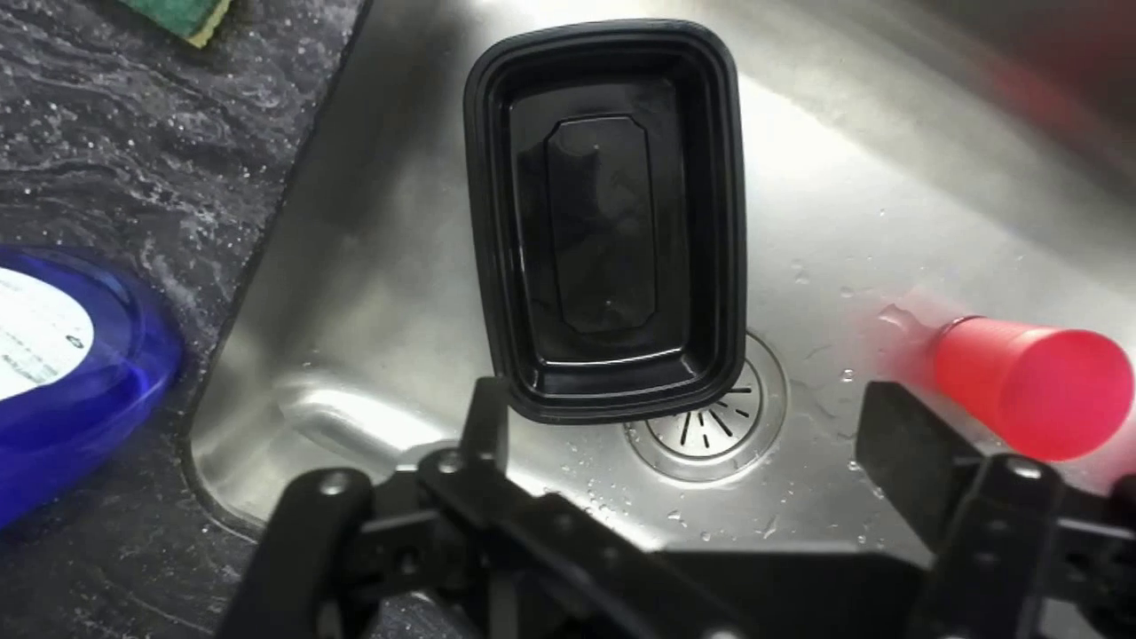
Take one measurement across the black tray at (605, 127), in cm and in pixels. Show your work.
Actual span ≈ 15.2 cm
Edges: (474, 231), (744, 211)
Apparent span = √((744 - 474)² + (231 - 211)²) = 271 px
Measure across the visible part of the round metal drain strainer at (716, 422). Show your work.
Actual span ≈ 11.0 cm
Edges: (655, 468), (783, 374)
Apparent span = √((783 - 655)² + (468 - 374)²) = 159 px
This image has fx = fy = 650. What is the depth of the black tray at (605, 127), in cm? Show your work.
Distance = focal length · actual span / apparent span = 650 · 15.2 / 271 = 36.5 cm
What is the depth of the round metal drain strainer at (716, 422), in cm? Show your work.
Distance = focal length · actual span / apparent span = 650 · 11.0 / 159 = 45.0 cm
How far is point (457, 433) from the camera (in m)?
0.430
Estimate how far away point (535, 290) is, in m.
0.419
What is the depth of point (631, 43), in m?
0.350
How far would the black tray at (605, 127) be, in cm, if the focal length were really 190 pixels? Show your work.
Distance = focal length · actual span / apparent span = 190 · 15.2 / 271 = 10.7 cm
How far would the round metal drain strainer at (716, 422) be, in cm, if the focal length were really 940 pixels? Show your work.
Distance = focal length · actual span / apparent span = 940 · 11.0 / 159 = 65.0 cm
